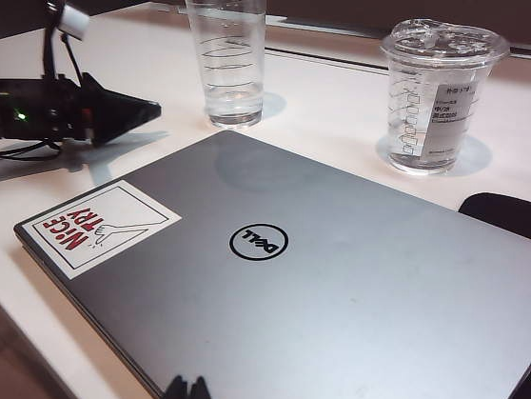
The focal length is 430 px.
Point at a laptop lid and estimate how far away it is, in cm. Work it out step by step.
Position in the image: (303, 287)
Edge pixels: (27, 220), (510, 393)
Size in the image = sqrt((510 - 27)^2 + (393 - 220)^2) = 513 px
Actual size ≈ 32.9 cm
Depth = focal length * actual size / size in the image = 430 * 32.9 / 513 = 27.6 cm
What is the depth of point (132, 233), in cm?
31.4
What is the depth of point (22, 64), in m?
0.77
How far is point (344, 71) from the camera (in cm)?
61.8
